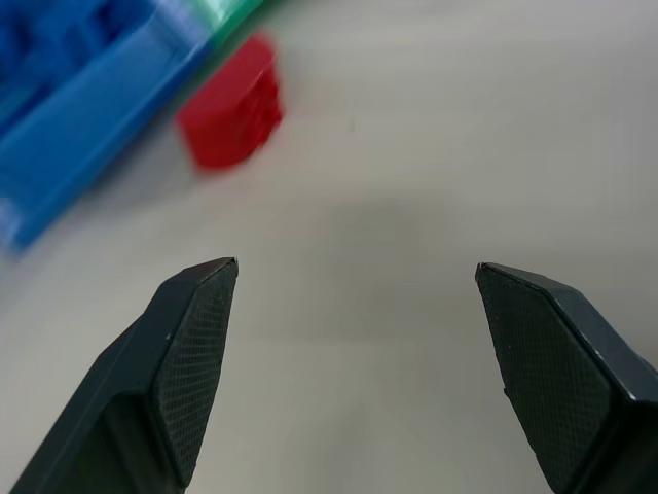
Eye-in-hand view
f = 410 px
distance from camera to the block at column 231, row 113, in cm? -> 17.4 cm
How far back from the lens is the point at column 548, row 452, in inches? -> 2.7 in
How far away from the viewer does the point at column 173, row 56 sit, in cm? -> 18.9 cm
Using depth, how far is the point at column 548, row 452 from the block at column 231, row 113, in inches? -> 6.4 in
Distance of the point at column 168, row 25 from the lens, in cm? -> 18.8 cm
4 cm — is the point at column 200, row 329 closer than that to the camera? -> nope
